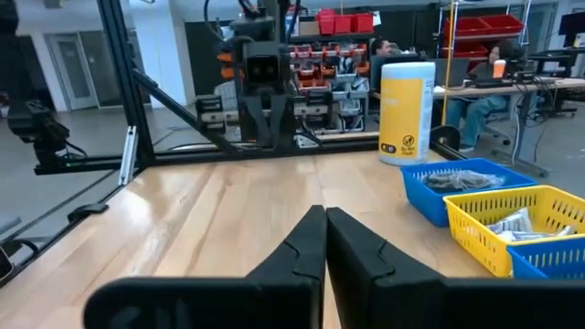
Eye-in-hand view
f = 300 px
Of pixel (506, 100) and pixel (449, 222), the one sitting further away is pixel (506, 100).
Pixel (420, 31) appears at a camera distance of 3.71 m.
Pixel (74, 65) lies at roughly 4.16 m from the camera.
